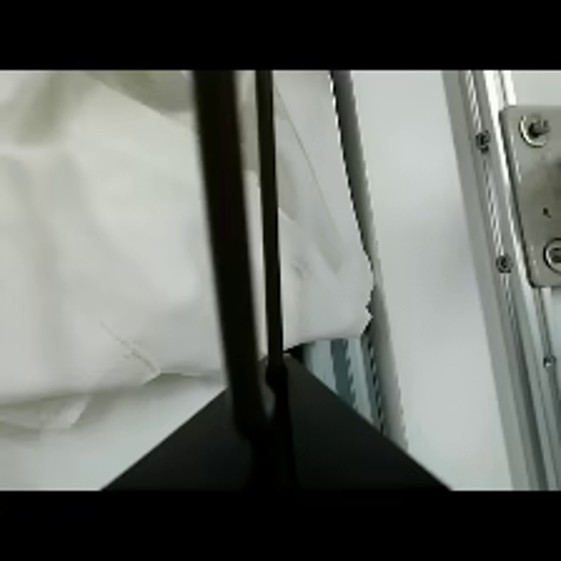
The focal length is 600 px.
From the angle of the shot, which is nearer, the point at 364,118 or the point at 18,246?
the point at 18,246

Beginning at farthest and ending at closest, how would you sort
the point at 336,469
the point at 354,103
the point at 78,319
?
the point at 354,103, the point at 78,319, the point at 336,469

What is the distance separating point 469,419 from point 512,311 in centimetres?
6.3

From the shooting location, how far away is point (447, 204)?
0.319 m

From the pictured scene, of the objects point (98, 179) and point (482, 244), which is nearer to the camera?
point (98, 179)

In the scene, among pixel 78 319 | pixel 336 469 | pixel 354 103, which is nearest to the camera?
pixel 336 469

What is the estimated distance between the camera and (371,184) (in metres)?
0.303

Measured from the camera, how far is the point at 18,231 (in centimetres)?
21.8

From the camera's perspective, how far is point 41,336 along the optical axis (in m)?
0.212

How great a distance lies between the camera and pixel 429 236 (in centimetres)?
31.2

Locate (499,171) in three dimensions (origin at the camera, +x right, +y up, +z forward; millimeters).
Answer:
(130, 65, 327)

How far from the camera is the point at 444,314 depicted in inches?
12.15

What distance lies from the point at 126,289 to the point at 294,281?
0.240 feet

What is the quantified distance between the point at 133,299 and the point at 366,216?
132 mm

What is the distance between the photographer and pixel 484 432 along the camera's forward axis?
1.012 ft

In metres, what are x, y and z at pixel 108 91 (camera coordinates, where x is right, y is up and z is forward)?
(-0.061, 0.079, 0.239)

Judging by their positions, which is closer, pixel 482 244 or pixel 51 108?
pixel 51 108

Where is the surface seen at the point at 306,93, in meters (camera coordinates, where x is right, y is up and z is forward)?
(0.022, 0.095, 0.292)

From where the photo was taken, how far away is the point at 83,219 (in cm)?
22.0

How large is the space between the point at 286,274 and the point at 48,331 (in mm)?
98

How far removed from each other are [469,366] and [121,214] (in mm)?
193

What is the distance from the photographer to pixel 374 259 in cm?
29.8

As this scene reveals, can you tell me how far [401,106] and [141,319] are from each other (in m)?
0.186
